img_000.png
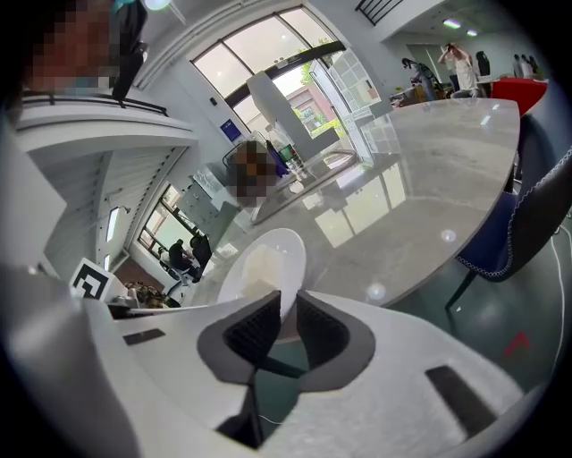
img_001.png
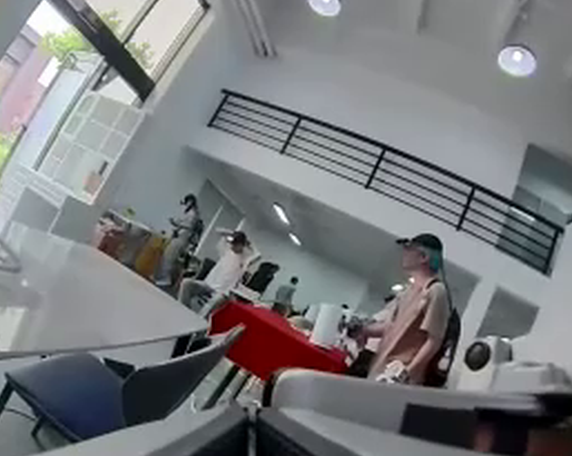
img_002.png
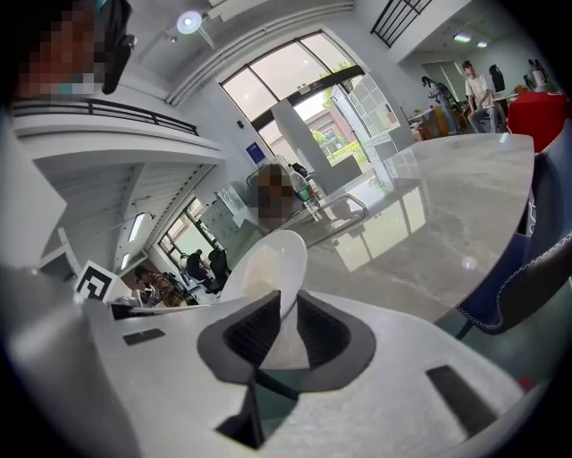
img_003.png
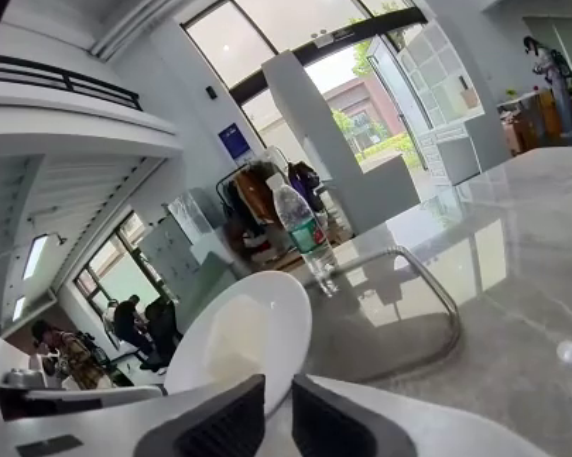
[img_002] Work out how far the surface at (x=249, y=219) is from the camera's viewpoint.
About 2.989 meters
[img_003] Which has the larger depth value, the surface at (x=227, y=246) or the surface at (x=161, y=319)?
The surface at (x=227, y=246)
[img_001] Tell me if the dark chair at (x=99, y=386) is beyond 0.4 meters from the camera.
Yes
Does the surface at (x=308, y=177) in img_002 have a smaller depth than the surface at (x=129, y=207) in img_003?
Yes
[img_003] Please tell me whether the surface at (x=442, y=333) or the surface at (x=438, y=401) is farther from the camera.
The surface at (x=442, y=333)
